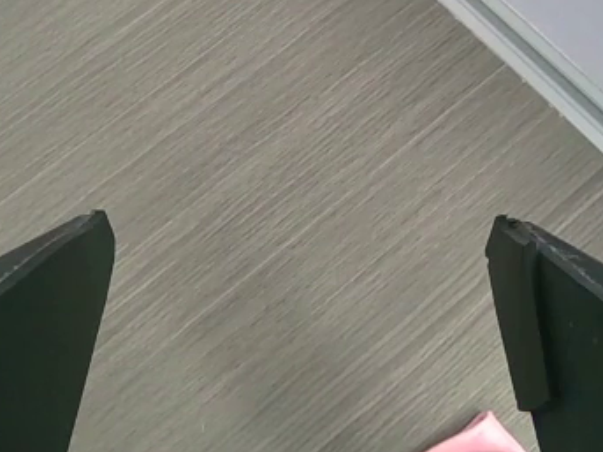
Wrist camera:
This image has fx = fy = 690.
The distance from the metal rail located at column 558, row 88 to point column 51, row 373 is 35.0 cm.
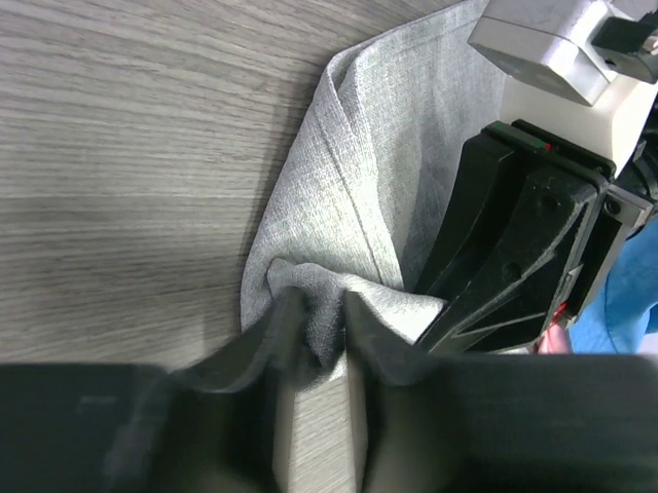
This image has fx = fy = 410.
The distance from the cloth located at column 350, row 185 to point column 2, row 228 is 11.0 cm.
